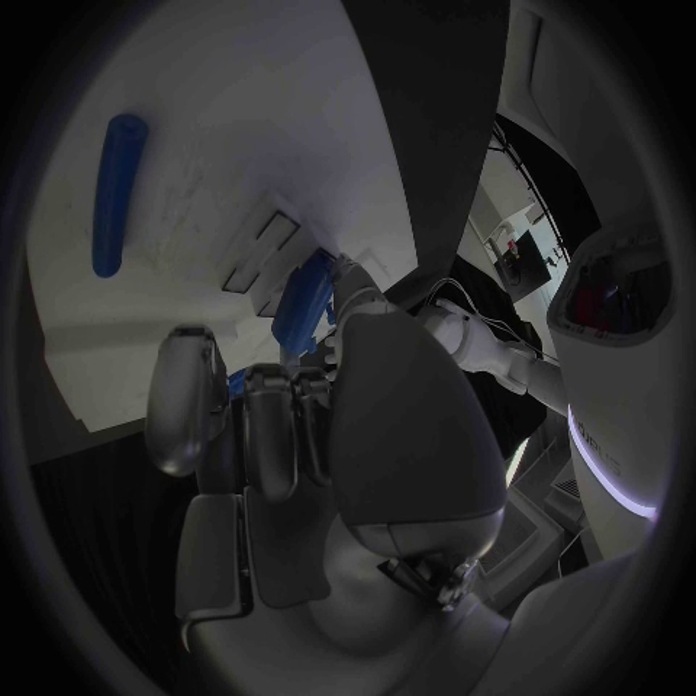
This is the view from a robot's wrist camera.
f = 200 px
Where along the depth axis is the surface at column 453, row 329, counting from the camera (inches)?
15.3 in

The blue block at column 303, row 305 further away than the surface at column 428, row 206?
no

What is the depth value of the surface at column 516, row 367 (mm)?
418 mm

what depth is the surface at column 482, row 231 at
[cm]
116.4 cm

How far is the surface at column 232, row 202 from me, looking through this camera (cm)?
7.3 cm

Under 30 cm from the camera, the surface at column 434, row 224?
yes

